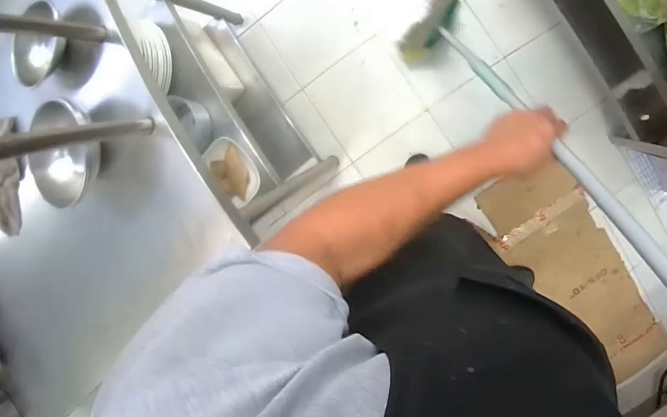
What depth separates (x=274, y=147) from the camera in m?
1.321

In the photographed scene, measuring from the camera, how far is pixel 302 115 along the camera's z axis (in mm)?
1519

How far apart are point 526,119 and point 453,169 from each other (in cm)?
14.8

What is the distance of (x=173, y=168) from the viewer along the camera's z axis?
2.080ft

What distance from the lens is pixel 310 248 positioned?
40.1 centimetres

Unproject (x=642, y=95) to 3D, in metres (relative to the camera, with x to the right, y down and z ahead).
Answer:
(0.882, -0.333, 1.012)

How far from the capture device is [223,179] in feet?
3.225

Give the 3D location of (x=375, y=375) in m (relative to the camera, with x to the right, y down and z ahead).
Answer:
(0.020, 0.096, 0.240)

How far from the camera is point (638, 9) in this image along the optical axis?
25.50 inches

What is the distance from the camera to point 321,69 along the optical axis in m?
1.468

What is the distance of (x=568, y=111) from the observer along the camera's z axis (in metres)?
1.183

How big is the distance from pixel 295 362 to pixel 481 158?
0.348 metres

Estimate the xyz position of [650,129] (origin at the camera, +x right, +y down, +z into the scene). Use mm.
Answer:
(936, -239, 1049)

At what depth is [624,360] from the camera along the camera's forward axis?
56.31 inches
